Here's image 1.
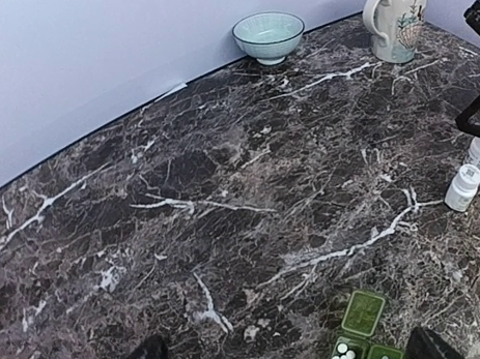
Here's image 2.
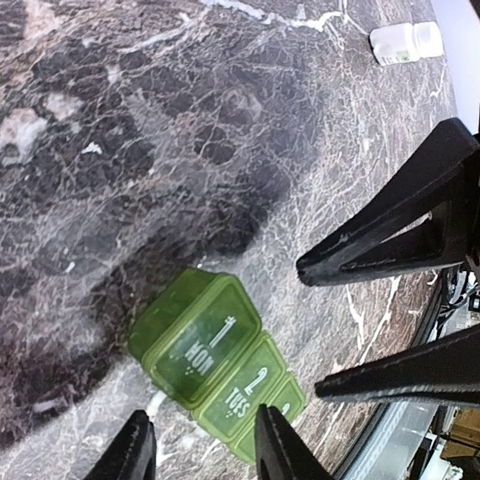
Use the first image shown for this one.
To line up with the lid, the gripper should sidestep right.
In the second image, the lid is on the right.
